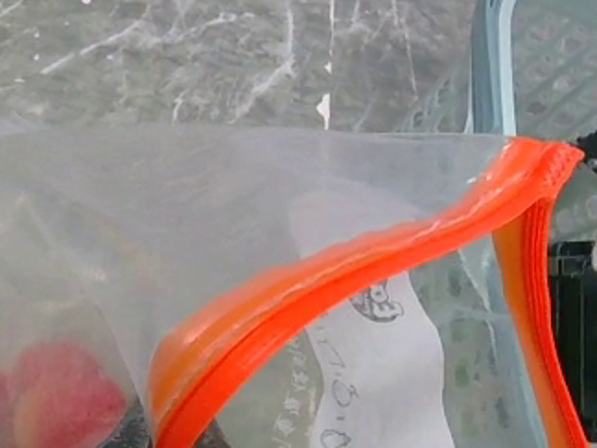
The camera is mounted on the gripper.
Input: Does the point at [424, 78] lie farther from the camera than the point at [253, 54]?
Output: yep
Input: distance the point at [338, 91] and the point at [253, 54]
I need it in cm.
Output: 6.8
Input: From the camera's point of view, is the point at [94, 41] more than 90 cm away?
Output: nope
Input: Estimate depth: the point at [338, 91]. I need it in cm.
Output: 53.9
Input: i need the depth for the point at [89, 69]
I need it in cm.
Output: 43.9
